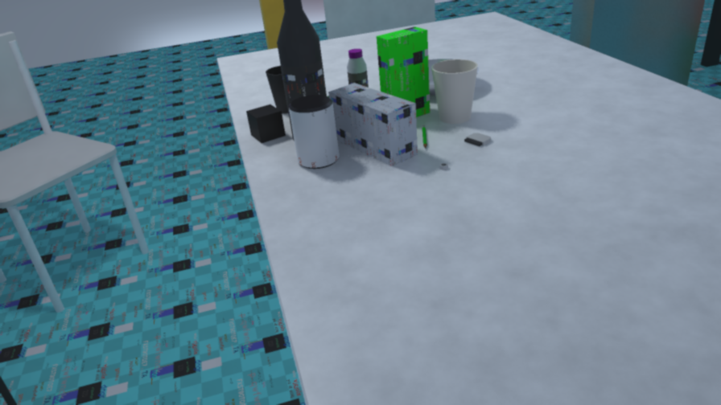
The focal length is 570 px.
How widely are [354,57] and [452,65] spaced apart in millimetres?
219

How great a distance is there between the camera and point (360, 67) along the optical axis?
120.8cm

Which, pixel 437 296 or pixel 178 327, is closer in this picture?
pixel 437 296

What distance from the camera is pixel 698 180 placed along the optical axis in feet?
2.741

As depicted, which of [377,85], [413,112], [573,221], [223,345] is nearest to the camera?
[573,221]

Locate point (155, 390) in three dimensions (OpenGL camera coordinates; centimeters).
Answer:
(-59.2, -54.3, -164.5)

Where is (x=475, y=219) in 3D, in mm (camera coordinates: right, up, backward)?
(161, -24, -800)

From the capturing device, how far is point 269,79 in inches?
46.69

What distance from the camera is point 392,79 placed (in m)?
1.071

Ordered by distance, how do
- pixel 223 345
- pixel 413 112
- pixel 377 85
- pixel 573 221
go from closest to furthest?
1. pixel 573 221
2. pixel 413 112
3. pixel 377 85
4. pixel 223 345

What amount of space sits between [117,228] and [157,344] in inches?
32.72

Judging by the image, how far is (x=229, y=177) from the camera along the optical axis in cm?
278.0

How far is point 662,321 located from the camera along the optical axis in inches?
23.65

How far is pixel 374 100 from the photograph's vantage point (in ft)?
3.185

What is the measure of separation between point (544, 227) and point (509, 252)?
76 millimetres

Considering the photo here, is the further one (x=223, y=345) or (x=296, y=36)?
(x=223, y=345)

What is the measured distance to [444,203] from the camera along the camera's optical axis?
0.845 metres

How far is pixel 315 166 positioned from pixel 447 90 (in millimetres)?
290

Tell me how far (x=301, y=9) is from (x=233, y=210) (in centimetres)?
162.4

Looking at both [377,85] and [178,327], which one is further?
[178,327]

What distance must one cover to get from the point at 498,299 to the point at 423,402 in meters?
0.171

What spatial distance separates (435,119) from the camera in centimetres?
112.1

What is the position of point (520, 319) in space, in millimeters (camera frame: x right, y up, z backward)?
(175, -128, -622)
